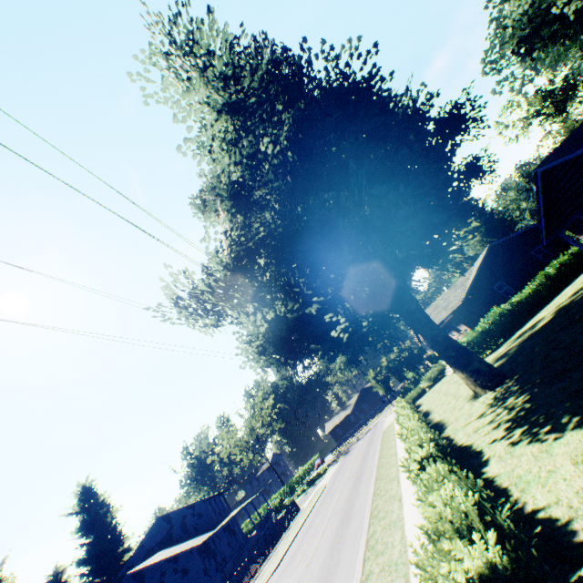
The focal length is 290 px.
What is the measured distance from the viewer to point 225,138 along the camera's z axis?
11219 mm

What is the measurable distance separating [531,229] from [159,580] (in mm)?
48912

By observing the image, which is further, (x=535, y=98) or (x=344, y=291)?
(x=535, y=98)

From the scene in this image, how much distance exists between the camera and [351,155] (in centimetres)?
1505

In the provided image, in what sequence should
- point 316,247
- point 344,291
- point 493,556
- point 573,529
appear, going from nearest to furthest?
point 493,556 < point 573,529 < point 316,247 < point 344,291

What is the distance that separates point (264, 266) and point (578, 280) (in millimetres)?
24329

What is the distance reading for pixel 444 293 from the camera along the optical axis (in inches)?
1363

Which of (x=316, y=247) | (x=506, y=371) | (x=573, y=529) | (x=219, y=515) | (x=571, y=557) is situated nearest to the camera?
(x=571, y=557)

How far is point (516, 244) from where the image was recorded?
29438mm

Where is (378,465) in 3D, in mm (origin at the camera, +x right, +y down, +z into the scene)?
(6239, 12511, 20906)

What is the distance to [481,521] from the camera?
5.20 meters

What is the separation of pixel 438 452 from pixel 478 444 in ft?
6.37

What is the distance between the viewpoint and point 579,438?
7.04 meters

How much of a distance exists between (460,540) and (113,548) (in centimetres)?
6457

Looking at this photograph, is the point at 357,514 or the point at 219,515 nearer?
the point at 357,514

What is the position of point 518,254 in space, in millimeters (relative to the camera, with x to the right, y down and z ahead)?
(22721, -3688, 29141)

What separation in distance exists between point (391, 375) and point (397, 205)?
139 ft

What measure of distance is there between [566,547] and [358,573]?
301 inches

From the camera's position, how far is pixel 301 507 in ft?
114

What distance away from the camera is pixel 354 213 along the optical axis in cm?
991

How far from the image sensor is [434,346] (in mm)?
17625

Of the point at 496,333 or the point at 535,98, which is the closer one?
the point at 496,333

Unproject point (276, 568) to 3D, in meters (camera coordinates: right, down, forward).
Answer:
(-0.99, 18.21, 19.14)
